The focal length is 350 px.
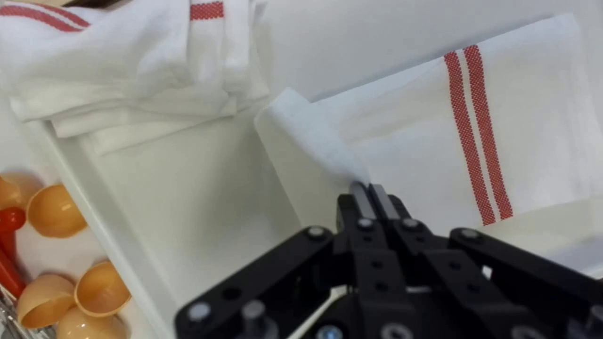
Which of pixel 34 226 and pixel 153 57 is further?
pixel 34 226

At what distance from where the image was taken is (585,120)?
0.267 metres

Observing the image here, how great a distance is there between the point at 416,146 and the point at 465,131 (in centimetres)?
3.9

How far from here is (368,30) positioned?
26.3 cm

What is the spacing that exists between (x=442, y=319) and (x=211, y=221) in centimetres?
24.0

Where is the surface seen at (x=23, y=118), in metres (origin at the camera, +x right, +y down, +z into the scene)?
(-0.173, -0.032, 0.215)

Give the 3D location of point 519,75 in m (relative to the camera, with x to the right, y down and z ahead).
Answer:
(0.164, -0.071, 0.260)

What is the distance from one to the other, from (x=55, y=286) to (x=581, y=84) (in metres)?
0.460

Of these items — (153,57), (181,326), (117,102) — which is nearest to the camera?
(181,326)

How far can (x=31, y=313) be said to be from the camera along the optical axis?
29.9 cm

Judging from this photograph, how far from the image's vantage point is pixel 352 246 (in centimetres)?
11.4

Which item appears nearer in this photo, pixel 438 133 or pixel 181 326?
pixel 181 326

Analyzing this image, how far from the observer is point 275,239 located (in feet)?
0.981

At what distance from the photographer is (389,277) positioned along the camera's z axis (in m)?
0.093

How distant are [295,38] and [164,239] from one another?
204mm

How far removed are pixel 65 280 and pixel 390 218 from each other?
1.035 feet

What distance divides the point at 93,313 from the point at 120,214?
8.3cm

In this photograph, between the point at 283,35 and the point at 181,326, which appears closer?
the point at 181,326

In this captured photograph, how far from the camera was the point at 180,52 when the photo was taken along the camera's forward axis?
0.195 m

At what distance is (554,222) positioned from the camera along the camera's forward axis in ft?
0.947

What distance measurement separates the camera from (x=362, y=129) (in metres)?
0.267

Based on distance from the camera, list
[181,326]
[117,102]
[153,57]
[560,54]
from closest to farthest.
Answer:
[181,326] → [153,57] → [117,102] → [560,54]

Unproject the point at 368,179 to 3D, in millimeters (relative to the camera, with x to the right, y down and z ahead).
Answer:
(34, 5, 176)
